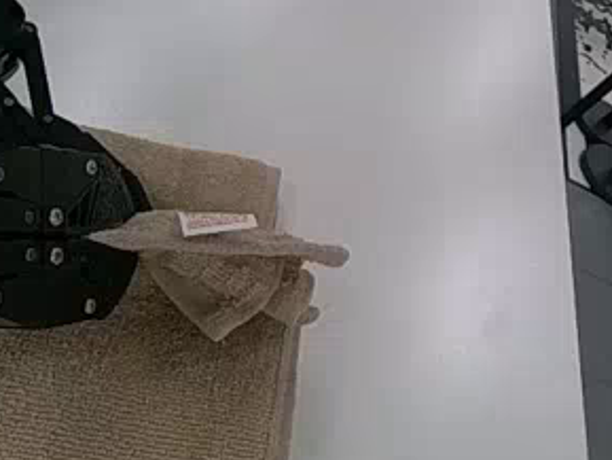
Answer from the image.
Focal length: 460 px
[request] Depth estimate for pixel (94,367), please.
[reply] Somewhere near 0.224 m.
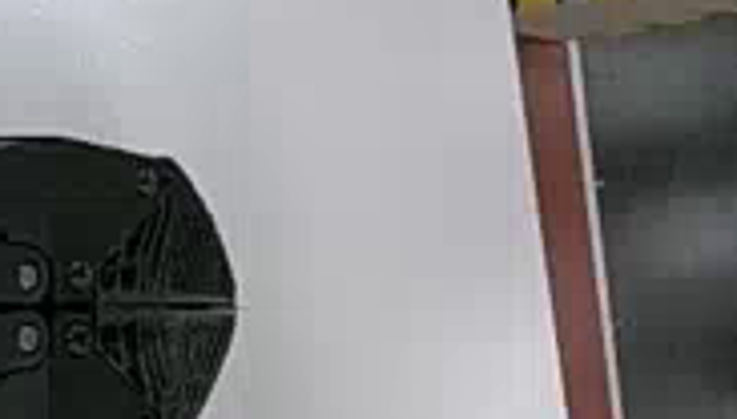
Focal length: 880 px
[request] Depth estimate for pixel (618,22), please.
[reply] Somewhere near 2.510 m.
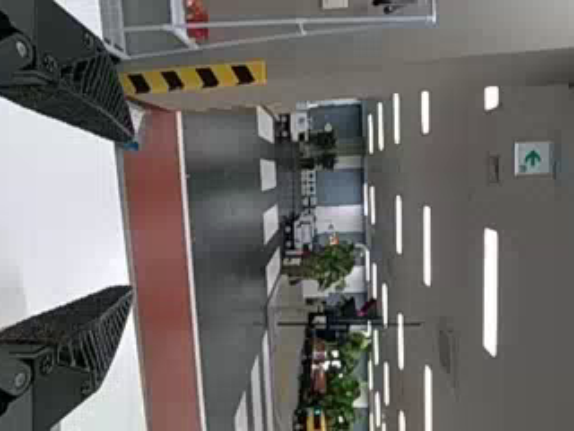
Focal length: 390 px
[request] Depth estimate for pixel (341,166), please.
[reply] Somewhere near 11.659 m.
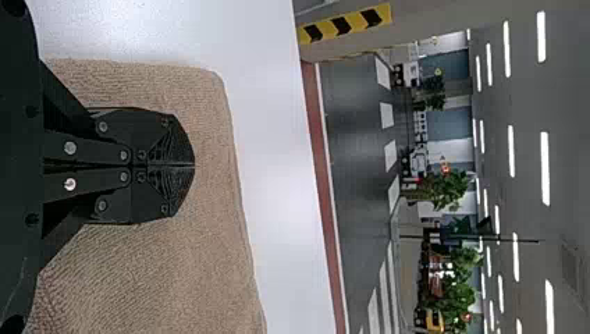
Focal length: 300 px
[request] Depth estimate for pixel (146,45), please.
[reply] Somewhere near 0.211 m.
